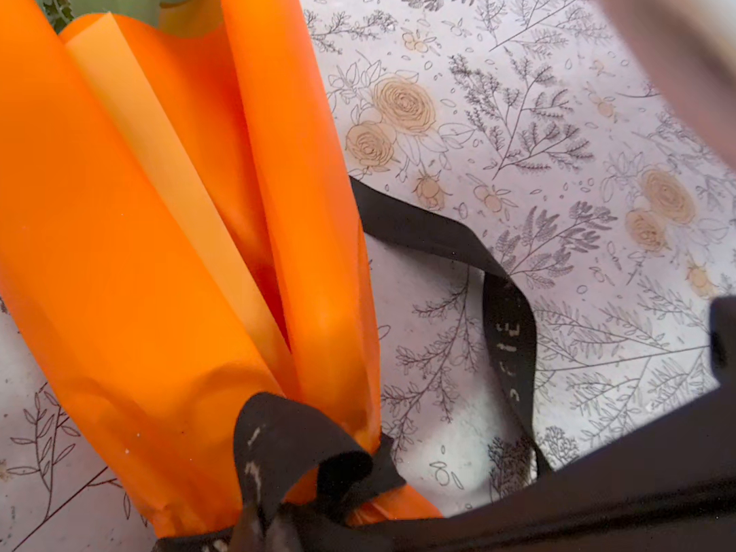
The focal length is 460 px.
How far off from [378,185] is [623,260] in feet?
0.493

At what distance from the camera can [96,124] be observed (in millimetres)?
126

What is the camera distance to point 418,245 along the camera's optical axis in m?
0.231

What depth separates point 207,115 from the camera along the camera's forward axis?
0.493 ft

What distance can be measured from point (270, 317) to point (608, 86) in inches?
12.89

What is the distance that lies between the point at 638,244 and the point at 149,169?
0.280 meters

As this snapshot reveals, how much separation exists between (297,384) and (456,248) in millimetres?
123

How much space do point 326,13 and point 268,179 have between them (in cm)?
18.5

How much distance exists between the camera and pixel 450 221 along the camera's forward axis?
24.3cm

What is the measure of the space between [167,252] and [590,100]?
12.63 inches

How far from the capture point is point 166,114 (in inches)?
5.55

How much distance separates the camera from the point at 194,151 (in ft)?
0.478

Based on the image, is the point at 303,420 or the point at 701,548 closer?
the point at 701,548

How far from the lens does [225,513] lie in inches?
4.92

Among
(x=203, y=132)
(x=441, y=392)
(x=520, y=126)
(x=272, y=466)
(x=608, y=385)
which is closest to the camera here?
(x=272, y=466)

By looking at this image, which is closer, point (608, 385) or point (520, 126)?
point (608, 385)

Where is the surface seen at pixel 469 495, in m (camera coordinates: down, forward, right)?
(0.082, 0.198, 0.038)

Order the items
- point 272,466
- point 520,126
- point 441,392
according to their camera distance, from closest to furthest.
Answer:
point 272,466
point 441,392
point 520,126

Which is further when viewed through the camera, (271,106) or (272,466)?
(271,106)

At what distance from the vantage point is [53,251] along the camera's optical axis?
0.119 meters

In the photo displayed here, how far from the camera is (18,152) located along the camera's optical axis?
0.390 ft

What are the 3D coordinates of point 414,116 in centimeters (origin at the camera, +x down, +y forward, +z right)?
(-8.5, 27.3, 2.4)

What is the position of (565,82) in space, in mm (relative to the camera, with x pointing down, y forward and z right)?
(-123, 346, 128)
